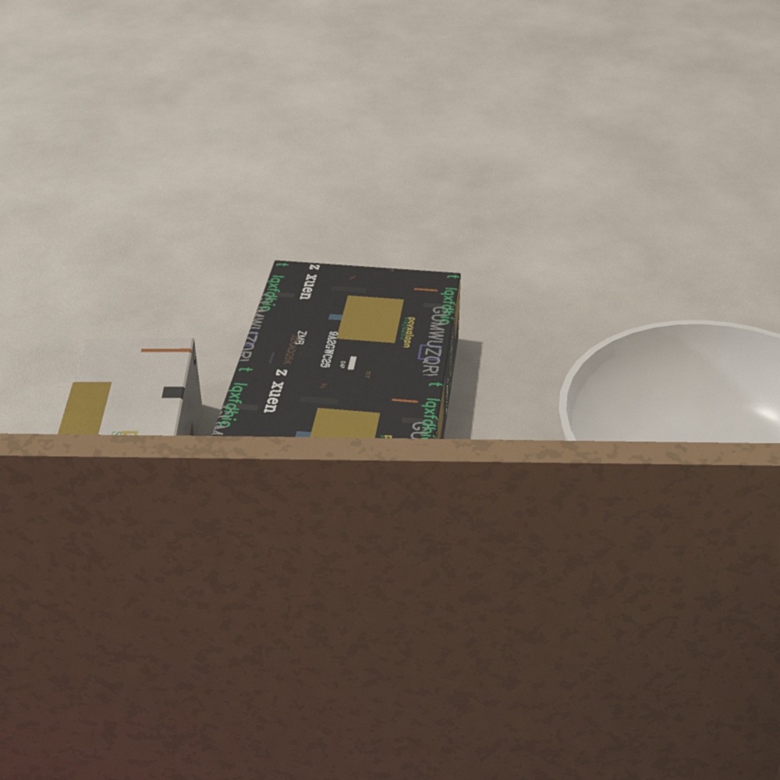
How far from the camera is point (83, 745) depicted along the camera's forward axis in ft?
0.920

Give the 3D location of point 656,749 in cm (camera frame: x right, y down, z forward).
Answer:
(5.7, 7.7, 27.7)

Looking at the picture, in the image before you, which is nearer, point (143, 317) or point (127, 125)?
point (143, 317)

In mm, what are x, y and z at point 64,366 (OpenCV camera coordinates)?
(-152, -11, 606)

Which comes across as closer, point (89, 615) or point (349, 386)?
point (89, 615)

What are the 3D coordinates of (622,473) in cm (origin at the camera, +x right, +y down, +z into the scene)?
(4.1, 1.4, 22.7)

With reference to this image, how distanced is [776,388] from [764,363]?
0.012 metres

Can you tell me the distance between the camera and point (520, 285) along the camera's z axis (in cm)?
65.7

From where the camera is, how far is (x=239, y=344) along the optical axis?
61.9 centimetres

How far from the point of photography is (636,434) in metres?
0.561

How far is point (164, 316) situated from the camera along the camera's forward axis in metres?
0.637

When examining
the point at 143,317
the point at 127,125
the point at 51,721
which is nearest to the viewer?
the point at 51,721

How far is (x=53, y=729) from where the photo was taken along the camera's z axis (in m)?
0.277

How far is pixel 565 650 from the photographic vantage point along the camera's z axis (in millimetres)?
257

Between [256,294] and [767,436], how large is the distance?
25.6 cm

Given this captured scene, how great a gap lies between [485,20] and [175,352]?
18.19 inches

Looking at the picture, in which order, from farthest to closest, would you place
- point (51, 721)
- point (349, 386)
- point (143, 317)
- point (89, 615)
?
point (143, 317)
point (349, 386)
point (51, 721)
point (89, 615)

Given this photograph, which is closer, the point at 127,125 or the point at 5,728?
the point at 5,728

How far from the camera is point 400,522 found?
236mm

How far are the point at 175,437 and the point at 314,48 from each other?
0.688 meters

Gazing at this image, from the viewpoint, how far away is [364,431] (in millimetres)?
511

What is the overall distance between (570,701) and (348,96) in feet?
2.004

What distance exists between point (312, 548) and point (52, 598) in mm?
53
